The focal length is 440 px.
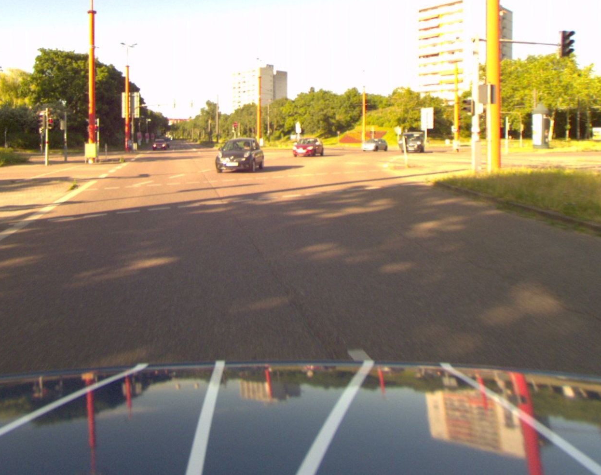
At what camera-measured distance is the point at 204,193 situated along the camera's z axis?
12763 mm

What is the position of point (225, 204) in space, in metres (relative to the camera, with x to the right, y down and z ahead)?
(-1.87, -0.77, 10.50)

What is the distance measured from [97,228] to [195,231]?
1935mm

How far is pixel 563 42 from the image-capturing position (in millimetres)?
20264

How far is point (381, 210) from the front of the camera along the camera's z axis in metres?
9.80

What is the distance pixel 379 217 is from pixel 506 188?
3907 millimetres

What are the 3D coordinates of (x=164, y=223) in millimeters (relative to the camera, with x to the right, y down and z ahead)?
(-2746, -246, 8557)

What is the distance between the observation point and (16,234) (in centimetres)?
748

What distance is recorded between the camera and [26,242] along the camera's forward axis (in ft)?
22.7

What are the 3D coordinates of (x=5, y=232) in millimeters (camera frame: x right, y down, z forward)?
(-5535, 3, 7558)

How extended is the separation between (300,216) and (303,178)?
751cm

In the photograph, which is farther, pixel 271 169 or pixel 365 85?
pixel 365 85

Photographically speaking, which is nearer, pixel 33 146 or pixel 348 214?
pixel 348 214

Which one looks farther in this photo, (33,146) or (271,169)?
(33,146)

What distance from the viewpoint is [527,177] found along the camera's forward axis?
12232 mm

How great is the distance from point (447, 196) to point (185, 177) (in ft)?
33.3

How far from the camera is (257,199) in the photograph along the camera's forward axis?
1128cm

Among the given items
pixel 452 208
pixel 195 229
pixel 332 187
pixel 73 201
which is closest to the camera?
pixel 195 229

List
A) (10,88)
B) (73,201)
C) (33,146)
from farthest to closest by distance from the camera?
(10,88) → (33,146) → (73,201)

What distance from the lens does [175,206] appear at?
1049 cm

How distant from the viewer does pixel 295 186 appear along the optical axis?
14.1m

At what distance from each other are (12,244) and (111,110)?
179 ft

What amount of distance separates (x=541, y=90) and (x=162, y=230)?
7648 cm
